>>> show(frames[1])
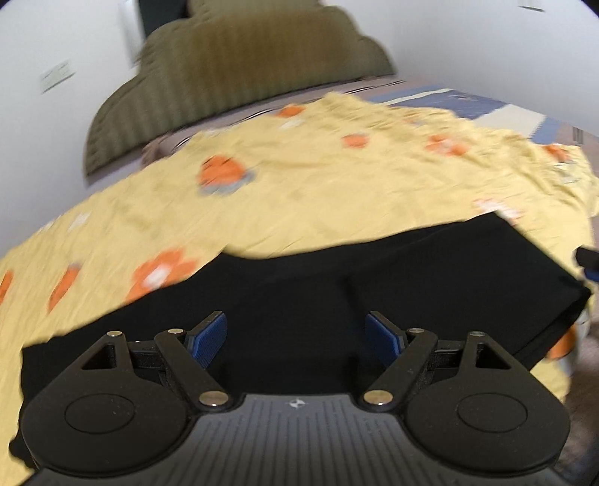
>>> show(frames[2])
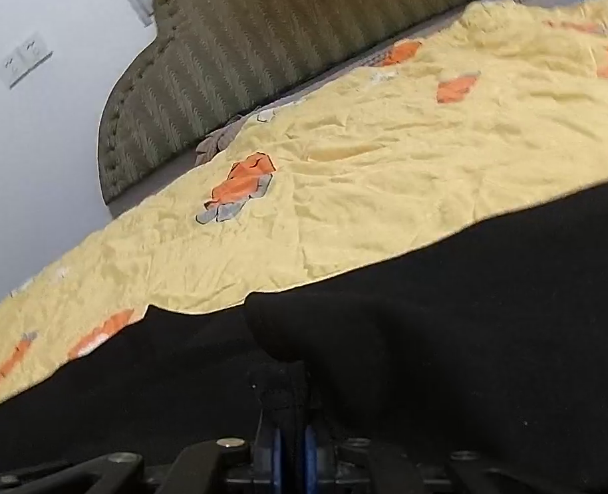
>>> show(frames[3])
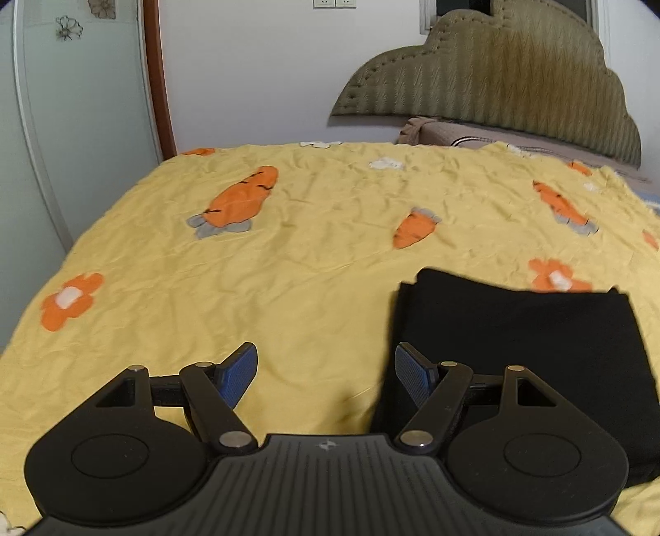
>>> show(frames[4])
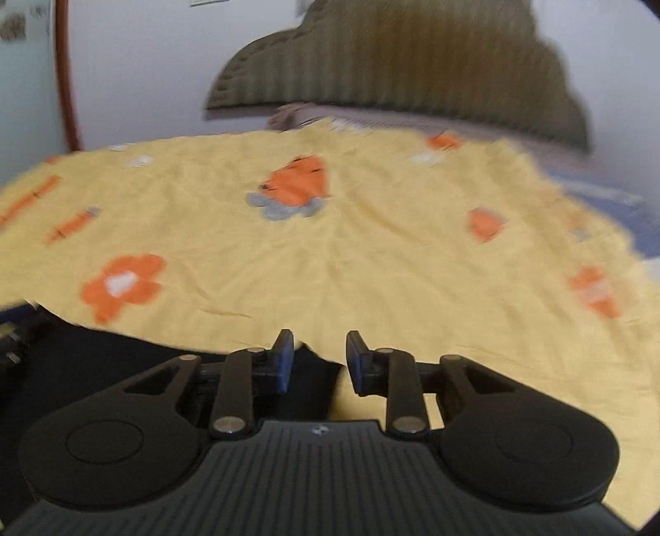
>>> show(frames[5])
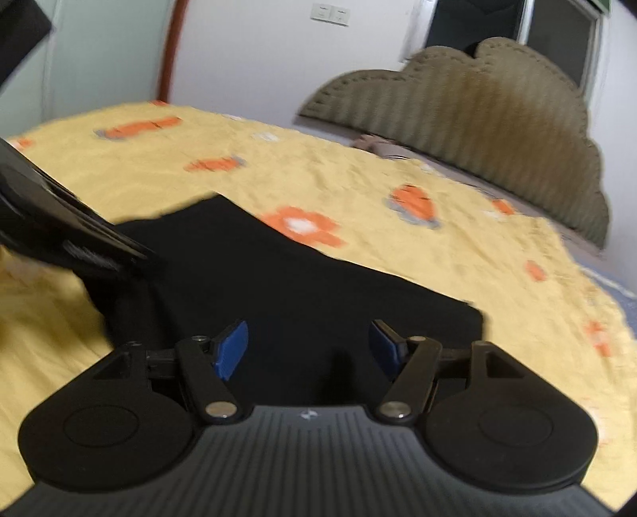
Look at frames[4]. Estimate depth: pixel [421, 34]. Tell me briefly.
It's about 0.968m away.
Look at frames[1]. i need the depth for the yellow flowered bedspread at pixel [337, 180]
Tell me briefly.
Around 0.406m.
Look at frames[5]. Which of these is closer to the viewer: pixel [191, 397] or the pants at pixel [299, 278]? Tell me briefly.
The nearer one is pixel [191, 397].
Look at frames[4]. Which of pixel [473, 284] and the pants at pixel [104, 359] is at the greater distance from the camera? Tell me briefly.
I think pixel [473, 284].
